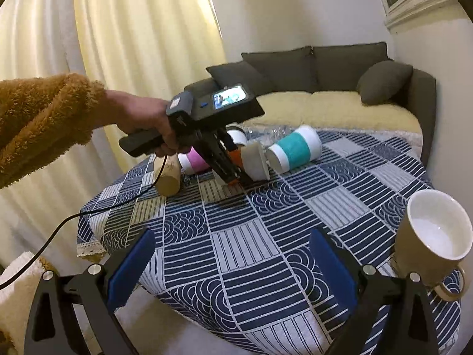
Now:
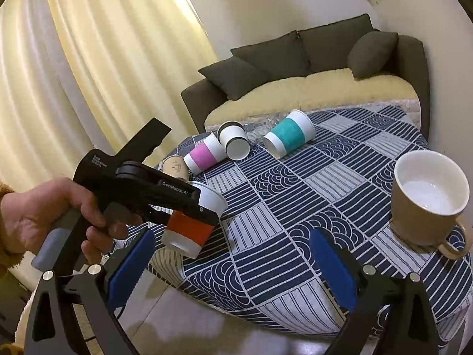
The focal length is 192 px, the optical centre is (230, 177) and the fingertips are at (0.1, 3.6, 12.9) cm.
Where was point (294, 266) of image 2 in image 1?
[289, 294]
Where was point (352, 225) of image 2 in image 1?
[352, 257]
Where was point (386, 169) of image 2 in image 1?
[390, 202]
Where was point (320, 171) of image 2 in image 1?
[323, 194]
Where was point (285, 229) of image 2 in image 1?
[282, 252]
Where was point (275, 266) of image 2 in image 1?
[268, 292]
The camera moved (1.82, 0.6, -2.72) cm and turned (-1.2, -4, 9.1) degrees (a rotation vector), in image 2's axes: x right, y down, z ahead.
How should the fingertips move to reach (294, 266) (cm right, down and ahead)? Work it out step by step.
Same point in image 1: (289, 294)
Lens distortion: too large to triangulate
Depth ~ 18.4 cm
Right of the camera ~ 6.9 cm
Down from the camera ~ 9.7 cm
Offset = (right, down, depth) - fingertips = (6.9, 9.7, 18.4) - (0.1, 3.6, 12.9) = (6.8, 6.1, 5.5) cm
Between the fingers? no
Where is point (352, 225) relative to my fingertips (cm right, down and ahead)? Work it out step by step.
Same point in image 1: (352, 257)
Lens distortion: too large to triangulate
Depth ~ 18.9 cm
Right of the camera ~ 14.3 cm
Down from the camera ~ 5.8 cm
Offset = (right, down, depth) - fingertips = (14.3, 5.8, 18.9) - (0.1, 3.6, 12.9) = (14.2, 2.2, 6.0) cm
Between the fingers? no
